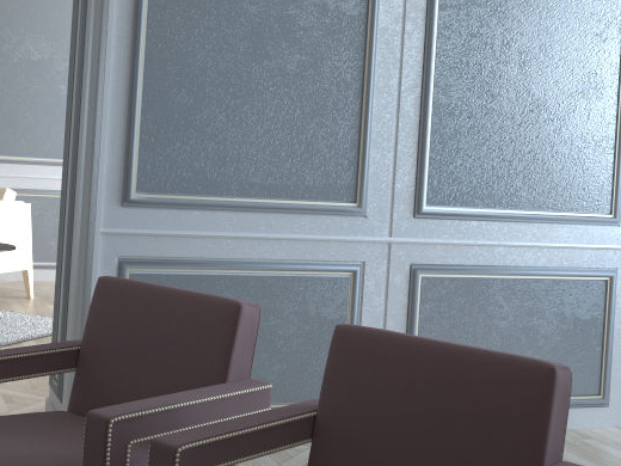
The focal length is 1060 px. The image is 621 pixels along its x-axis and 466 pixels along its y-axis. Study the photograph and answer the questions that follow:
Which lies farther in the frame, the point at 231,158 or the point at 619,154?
the point at 619,154

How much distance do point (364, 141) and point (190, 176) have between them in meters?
0.60

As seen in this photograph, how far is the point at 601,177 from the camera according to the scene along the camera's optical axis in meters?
3.88

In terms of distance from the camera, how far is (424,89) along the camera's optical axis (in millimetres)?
3561

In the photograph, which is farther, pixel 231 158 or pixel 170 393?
pixel 231 158

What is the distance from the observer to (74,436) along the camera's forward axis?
2147 millimetres

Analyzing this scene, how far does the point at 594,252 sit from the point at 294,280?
1171 millimetres

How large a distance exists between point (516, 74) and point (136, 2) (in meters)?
1.37

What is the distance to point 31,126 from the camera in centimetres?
661

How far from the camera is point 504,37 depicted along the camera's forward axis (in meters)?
3.67

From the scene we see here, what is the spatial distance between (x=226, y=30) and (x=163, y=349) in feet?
4.38

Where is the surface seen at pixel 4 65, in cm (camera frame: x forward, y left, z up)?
(651, 192, 105)

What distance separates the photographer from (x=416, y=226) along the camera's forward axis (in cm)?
361

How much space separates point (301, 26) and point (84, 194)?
876 millimetres

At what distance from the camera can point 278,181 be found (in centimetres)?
340

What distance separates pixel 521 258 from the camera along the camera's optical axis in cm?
378

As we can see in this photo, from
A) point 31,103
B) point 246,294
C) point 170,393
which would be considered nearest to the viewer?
point 170,393

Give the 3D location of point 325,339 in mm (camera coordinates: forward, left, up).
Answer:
(3514, -48, -347)

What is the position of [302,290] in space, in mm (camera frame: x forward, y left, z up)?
(3466, 26, -186)

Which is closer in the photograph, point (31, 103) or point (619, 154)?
point (619, 154)

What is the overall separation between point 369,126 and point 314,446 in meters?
1.69

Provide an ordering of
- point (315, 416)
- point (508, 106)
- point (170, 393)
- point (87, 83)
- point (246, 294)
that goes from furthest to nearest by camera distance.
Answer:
1. point (508, 106)
2. point (246, 294)
3. point (87, 83)
4. point (170, 393)
5. point (315, 416)

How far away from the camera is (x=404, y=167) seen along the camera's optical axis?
140 inches
